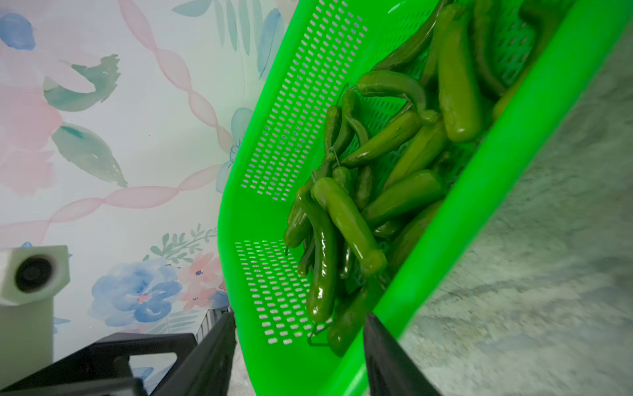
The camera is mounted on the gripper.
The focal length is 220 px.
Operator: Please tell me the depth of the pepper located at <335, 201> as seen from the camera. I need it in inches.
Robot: It's 6.6 in away.
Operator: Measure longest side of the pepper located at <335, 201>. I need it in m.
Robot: Somewhere around 0.077 m.
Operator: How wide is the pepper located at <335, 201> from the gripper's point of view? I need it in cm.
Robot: Approximately 1.8 cm.
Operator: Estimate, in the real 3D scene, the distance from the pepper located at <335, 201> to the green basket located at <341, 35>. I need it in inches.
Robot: It's about 8.6 in.
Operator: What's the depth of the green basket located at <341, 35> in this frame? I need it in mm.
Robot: About 273 mm from the camera.
